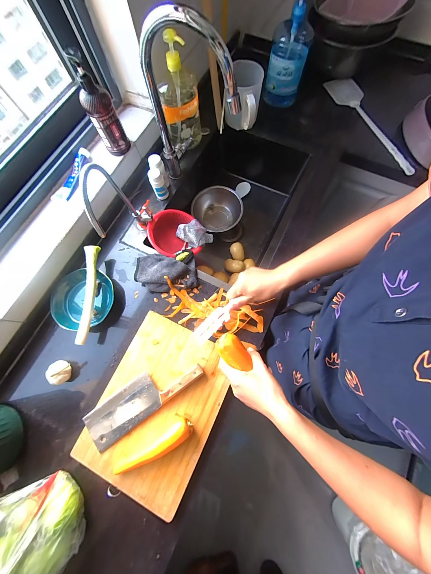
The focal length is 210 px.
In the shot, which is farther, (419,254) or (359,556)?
(359,556)

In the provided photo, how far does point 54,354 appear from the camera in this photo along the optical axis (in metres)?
0.568

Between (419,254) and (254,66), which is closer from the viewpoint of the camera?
(419,254)

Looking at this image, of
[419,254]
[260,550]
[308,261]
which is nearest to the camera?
[419,254]

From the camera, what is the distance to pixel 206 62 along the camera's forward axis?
762mm

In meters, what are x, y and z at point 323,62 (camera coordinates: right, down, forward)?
(0.385, -0.797, 0.740)

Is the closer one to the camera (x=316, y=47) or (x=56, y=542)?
(x=56, y=542)

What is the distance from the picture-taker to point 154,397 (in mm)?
498

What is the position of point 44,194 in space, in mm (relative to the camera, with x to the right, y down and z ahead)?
(-496, -268, 604)

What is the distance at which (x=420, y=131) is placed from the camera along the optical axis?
27.47 inches

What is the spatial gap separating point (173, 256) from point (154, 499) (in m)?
0.579

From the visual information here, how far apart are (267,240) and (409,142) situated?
0.567 m

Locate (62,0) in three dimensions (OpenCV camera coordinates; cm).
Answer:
(-33.5, -62.8, 45.6)

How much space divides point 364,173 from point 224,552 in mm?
1778

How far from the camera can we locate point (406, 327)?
20.3 centimetres

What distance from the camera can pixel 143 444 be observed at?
47.1cm

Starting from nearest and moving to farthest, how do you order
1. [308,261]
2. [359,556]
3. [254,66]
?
[308,261] → [254,66] → [359,556]

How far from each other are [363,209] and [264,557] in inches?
64.08

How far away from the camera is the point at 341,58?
73.0 cm

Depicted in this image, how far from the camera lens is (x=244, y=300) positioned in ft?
1.428

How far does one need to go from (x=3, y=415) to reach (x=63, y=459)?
17.8cm

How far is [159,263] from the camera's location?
0.595 m

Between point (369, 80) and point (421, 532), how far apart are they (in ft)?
4.594
